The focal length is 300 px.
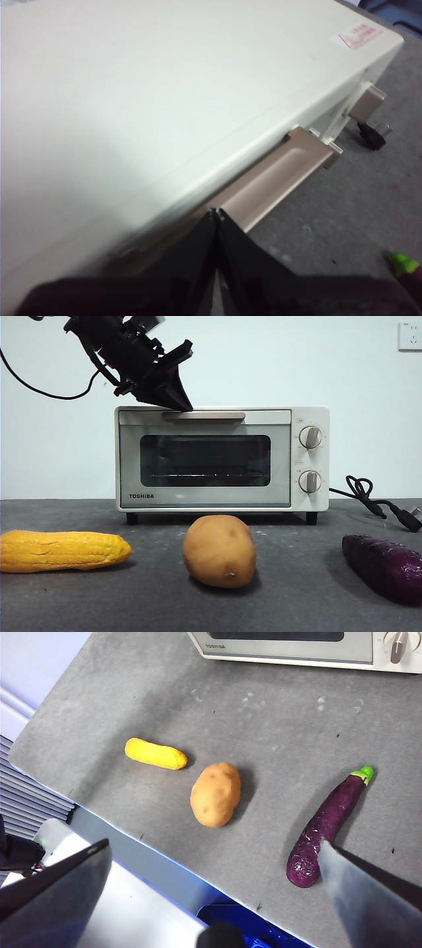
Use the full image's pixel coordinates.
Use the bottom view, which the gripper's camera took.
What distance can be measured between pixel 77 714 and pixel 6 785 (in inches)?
39.73

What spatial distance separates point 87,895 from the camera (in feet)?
0.355

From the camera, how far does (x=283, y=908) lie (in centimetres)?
34.5

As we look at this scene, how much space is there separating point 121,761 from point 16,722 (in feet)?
3.696

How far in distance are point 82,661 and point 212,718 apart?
0.504 metres

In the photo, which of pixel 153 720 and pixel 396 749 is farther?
pixel 153 720

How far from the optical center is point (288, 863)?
334 mm

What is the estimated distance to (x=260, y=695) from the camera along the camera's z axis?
490mm

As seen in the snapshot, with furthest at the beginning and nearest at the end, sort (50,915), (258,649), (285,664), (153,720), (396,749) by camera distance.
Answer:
(153,720) → (285,664) → (258,649) → (396,749) → (50,915)

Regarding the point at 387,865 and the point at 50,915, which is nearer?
the point at 50,915

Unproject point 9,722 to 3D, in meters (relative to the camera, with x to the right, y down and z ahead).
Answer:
(-0.949, -0.305, 1.363)

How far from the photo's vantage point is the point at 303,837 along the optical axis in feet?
1.099

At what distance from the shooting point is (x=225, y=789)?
38.6 cm

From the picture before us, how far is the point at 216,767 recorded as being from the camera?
0.403 meters

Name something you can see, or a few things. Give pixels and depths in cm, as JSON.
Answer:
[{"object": "yellow corn cob", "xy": [156, 753], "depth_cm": 49.1}, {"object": "green stem", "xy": [365, 772], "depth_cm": 34.9}, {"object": "dark grey table", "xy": [131, 690], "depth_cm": 65.3}, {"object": "cream Toshiba oven", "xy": [297, 646], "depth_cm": 41.7}, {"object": "tan potato", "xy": [215, 795], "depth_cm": 38.4}]

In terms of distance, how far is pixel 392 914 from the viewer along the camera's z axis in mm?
87

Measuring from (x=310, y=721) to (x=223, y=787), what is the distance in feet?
0.539

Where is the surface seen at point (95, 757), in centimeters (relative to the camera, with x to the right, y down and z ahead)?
(-24.7, -6.4, 61.2)
